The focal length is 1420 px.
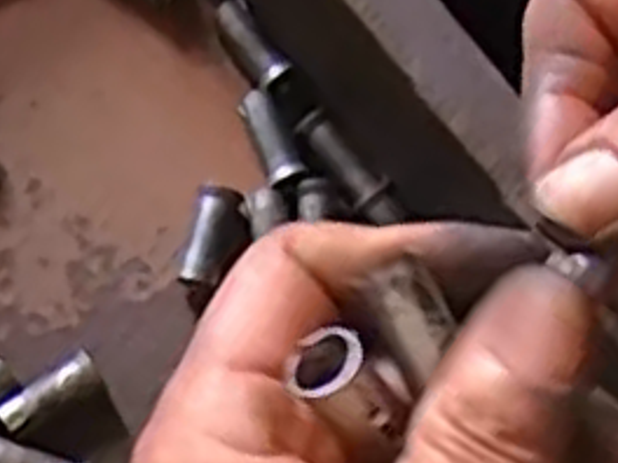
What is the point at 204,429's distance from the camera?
0.724 feet

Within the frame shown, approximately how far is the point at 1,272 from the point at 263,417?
135 mm

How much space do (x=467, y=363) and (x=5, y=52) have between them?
18.3cm

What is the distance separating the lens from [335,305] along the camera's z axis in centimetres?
23.6

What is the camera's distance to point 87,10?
1.182ft

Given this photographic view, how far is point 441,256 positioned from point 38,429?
0.414ft

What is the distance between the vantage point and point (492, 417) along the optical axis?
0.212 metres

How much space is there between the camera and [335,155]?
34.5 cm

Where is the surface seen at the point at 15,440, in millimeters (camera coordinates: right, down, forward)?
(-67, 47, 317)

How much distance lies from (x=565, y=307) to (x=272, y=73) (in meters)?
0.153

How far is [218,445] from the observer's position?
0.717ft

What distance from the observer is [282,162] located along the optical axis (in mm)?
343

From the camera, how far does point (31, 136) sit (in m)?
0.351

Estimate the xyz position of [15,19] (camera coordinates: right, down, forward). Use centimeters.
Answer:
(-7.4, -5.3, 35.9)

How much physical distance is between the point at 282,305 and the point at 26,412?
0.110 metres

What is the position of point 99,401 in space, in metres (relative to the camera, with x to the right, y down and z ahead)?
(-0.048, 0.039, 0.323)

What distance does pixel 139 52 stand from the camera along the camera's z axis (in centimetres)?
35.8
